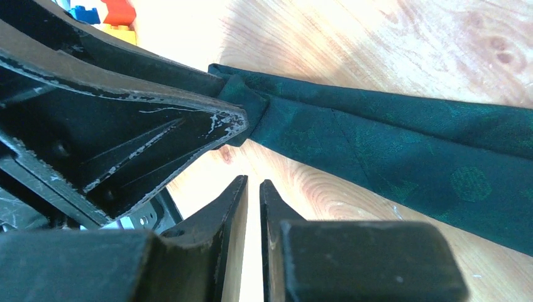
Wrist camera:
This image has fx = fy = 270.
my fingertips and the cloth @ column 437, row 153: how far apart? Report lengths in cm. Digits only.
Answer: 8.8
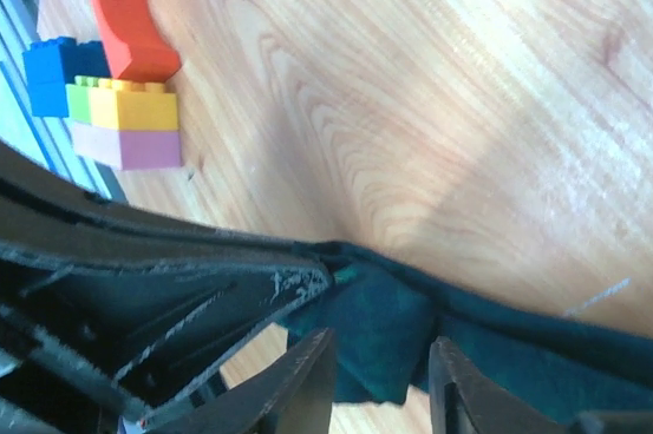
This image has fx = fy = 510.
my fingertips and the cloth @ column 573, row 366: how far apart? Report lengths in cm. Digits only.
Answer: 5.8
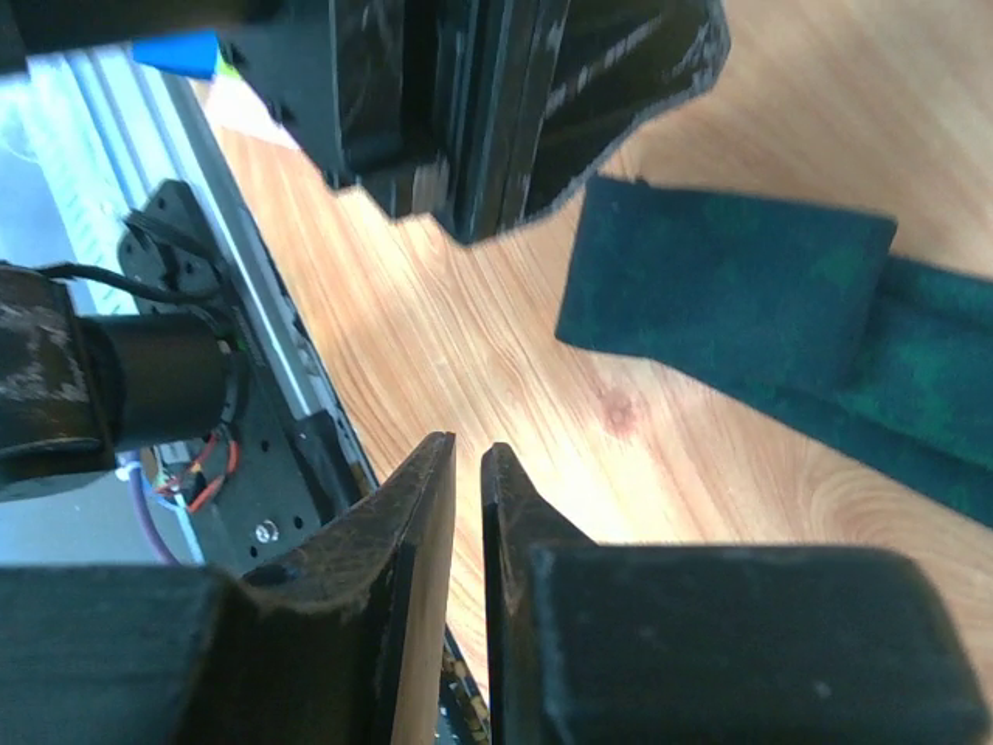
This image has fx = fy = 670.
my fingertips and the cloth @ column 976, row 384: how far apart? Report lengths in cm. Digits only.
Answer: 12.6
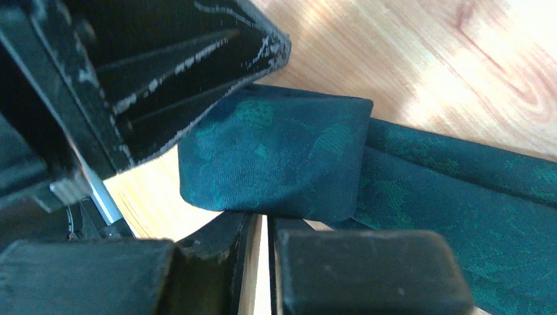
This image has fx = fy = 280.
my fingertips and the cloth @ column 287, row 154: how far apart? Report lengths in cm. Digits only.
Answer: 6.0
